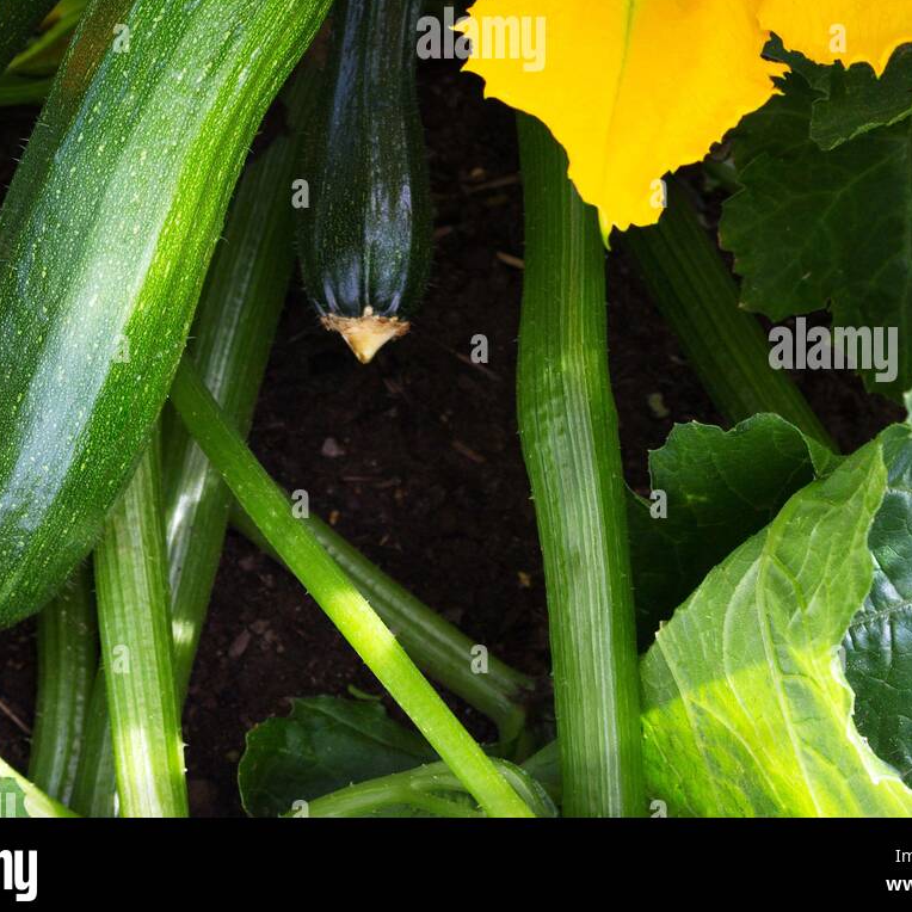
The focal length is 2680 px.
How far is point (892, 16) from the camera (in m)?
0.582
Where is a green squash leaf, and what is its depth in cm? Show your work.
Position in the image: (771, 672)
Edges: (735, 814), (872, 443)
Apparent span = sqrt((872 - 735)^2 + (814 - 443)^2) = 395 px
Actual span: about 8.4 cm
Depth = focal length * actual span / apparent span = 2680 * 8.4 / 395 = 57.0 cm
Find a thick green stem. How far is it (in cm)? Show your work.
Position in the image: (575, 490)
Edges: (536, 121), (605, 813)
Apparent span = sqrt((605 - 536)^2 + (813 - 121)^2) = 695 px
Actual span: about 16.2 cm
Depth = focal length * actual span / apparent span = 2680 * 16.2 / 695 = 62.5 cm
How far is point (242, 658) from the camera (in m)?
0.702
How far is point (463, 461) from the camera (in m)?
0.730
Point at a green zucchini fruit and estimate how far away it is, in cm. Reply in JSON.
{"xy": [111, 230], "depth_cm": 58.8}
